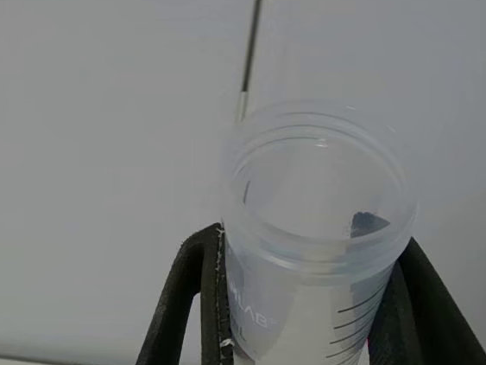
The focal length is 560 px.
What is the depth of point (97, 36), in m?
0.319
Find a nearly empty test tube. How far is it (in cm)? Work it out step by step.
Pixel: (310, 291)
Opposite edges: (228, 291), (383, 291)
Apparent size = 383 - 228 = 155 px
Physical size ~ 2.2 cm
Distance from the camera = focal length * physical size / apparent size = 560 * 2.2 / 155 = 7.9 cm
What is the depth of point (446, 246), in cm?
41.3
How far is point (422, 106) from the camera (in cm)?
34.3
